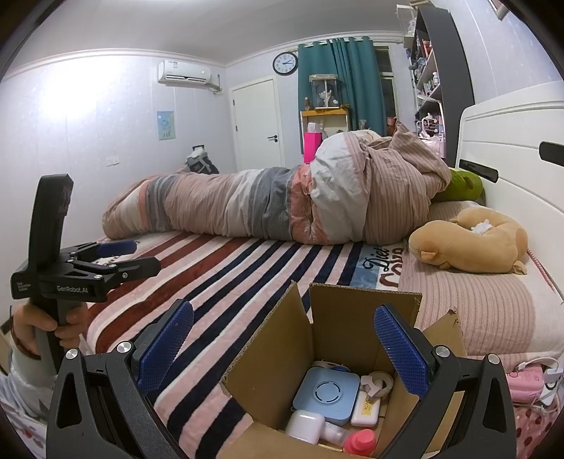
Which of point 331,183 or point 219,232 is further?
point 219,232

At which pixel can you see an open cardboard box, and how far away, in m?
(338, 318), 0.248 m

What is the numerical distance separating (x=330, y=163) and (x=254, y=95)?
3.17 metres

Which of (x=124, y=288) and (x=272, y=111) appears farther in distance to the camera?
(x=272, y=111)

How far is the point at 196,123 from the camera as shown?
2.68 m

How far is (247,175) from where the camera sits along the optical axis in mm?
800

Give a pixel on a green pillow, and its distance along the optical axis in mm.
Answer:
(462,185), 569 mm

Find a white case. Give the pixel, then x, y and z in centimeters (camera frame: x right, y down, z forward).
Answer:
(305,427), at (2.8, 22.1, 18.5)

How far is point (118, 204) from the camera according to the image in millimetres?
862

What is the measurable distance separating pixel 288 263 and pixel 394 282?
12.14 inches

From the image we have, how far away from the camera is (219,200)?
772mm

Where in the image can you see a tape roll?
(379, 381)

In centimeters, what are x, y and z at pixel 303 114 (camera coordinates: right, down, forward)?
(28.4, -164.3, 248.3)

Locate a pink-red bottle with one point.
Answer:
(360, 441)

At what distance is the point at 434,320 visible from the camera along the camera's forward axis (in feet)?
0.86

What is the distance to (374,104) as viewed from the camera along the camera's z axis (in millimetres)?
2205

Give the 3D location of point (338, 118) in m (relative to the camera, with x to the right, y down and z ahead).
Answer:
(0.753, -1.621, 2.468)

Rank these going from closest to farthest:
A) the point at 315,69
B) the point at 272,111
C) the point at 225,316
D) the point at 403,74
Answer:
1. the point at 225,316
2. the point at 403,74
3. the point at 315,69
4. the point at 272,111

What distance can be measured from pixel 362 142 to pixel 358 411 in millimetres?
684

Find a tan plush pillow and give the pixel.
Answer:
(472,244)

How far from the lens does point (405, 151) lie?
1.872 feet

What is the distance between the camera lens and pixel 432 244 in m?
0.38

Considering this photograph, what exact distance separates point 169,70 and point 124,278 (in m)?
3.16
